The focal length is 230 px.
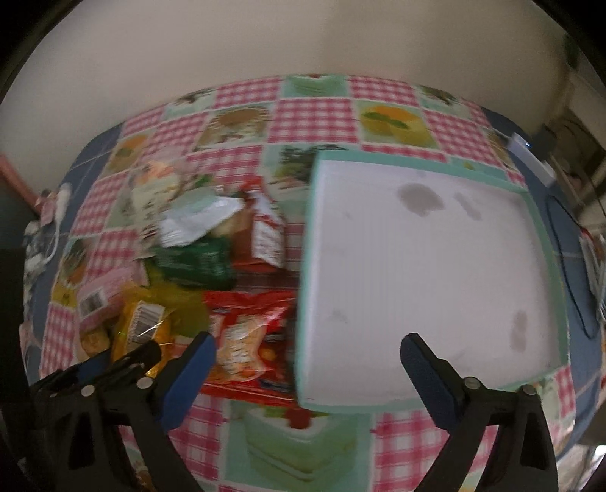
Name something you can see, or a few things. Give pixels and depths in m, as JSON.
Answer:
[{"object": "red packet", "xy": [250, 340], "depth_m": 0.146}, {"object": "mint-rimmed white tray", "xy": [416, 265], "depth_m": 0.192}]

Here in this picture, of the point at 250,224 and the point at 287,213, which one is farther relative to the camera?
the point at 287,213

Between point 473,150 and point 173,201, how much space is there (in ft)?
1.316

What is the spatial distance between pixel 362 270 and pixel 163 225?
0.165m

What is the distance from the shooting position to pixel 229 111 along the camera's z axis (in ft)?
1.020

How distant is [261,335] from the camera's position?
0.487ft

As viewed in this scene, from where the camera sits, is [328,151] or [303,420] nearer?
[303,420]

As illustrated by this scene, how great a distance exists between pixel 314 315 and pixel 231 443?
0.129 meters

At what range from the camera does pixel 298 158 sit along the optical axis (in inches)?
10.03

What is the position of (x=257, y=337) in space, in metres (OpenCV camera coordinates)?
(-0.033, 0.047, 0.147)

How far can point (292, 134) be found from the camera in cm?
27.4

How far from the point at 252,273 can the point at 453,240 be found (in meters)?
0.196

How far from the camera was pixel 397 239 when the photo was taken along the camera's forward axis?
0.203 meters

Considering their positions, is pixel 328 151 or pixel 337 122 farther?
pixel 337 122

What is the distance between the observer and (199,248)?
0.165 meters

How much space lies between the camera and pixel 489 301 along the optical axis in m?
0.172

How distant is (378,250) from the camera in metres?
0.199

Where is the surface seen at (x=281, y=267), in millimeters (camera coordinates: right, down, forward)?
(-20, 1, 181)
